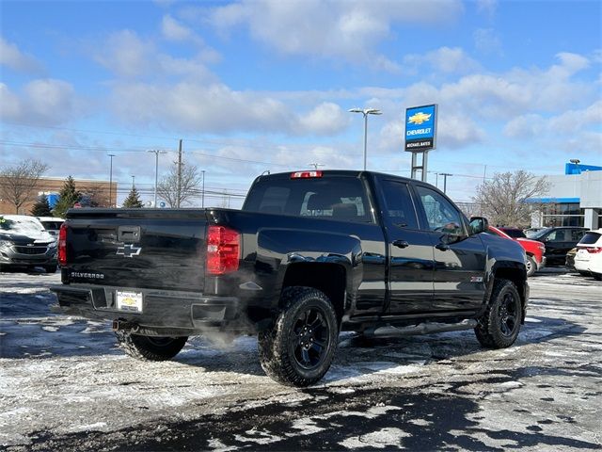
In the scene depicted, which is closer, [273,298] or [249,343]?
[273,298]

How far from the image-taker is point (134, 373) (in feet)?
19.8

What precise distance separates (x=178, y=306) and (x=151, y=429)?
0.99m

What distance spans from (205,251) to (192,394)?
120 cm

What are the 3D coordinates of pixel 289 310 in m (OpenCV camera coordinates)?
(-0.10, 0.69, 5.44)

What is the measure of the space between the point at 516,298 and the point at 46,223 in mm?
18289

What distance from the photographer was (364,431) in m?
4.45

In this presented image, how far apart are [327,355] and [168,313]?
5.02 ft

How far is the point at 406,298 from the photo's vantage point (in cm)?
664

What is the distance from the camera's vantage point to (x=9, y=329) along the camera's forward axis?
8.34 meters

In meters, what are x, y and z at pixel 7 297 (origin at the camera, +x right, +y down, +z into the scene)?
(-5.10, 1.23, 11.50)

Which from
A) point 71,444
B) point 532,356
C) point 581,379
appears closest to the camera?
point 71,444

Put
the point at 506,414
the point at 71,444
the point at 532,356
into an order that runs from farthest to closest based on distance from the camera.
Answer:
1. the point at 532,356
2. the point at 506,414
3. the point at 71,444

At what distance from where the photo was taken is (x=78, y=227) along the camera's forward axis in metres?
5.80

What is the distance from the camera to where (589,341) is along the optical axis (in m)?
8.64

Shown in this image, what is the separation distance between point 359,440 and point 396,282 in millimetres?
2416

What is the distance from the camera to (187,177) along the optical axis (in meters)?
65.2

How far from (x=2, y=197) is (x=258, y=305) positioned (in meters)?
73.9

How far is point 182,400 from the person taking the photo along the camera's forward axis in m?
5.12

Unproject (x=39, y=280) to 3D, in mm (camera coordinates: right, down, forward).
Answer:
(-6012, 1246, 15258)

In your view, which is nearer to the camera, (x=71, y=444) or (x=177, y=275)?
(x=71, y=444)

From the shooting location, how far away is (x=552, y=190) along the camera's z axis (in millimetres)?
56625

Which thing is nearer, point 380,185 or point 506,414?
point 506,414
